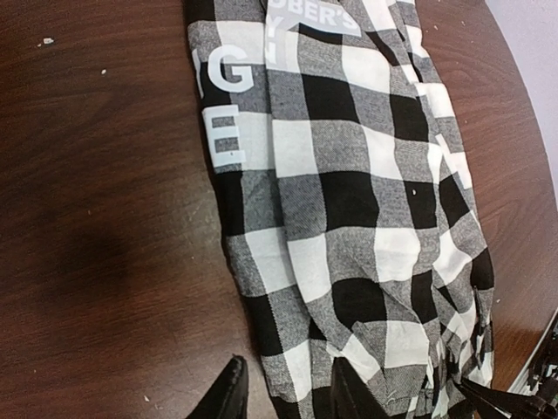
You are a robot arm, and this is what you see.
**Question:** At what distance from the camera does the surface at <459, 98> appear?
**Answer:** 29.1 centimeters

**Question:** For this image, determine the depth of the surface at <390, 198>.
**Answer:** 19.5 centimeters

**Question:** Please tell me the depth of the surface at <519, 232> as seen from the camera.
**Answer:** 33.1 centimeters

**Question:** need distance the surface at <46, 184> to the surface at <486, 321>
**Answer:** 40.0 centimeters

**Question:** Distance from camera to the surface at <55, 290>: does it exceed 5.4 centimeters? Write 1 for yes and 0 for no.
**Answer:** 1

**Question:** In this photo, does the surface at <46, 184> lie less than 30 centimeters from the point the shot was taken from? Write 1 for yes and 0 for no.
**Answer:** 1

